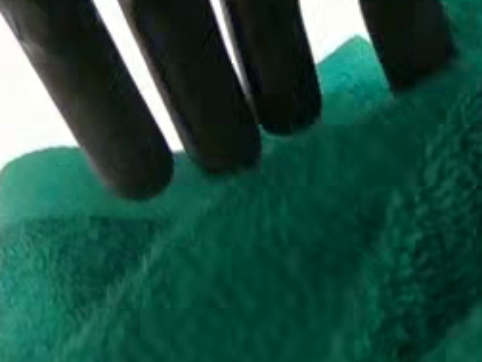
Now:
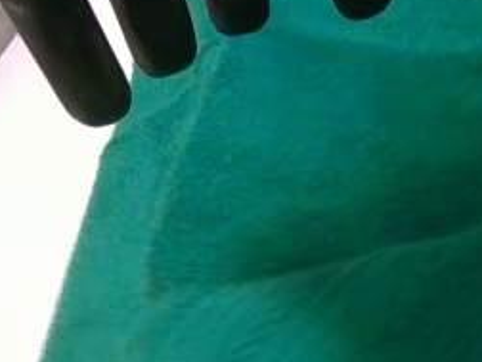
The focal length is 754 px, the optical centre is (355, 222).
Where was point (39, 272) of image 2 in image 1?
[17, 103]
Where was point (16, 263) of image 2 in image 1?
out of view
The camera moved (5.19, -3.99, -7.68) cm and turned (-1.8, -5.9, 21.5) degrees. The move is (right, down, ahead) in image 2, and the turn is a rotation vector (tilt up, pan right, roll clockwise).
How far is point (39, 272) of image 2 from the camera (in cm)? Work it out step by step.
Match in image 1: (17, 103)
Lens distortion: small
Without the rotation = (17, 103) rotated by (1.8, 5.9, -21.5) degrees = (81, 198)
Parallax in y = 198 - 272 = -74 px
Pixels from centre = 198 - 222 = -24 px
Depth = (focal length × move down - pixels from centre × move ahead) / parallax = (754 × (-3.99) - (-24) × (-7.68)) / (-74) = (-3008.46 - 184.32) / (-74) = -3192.78 / (-74) = 43.1 cm
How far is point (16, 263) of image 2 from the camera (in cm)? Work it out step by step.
Match in image 1: out of view, so can't triangulate
Estimated depth ≈ 45.3 cm
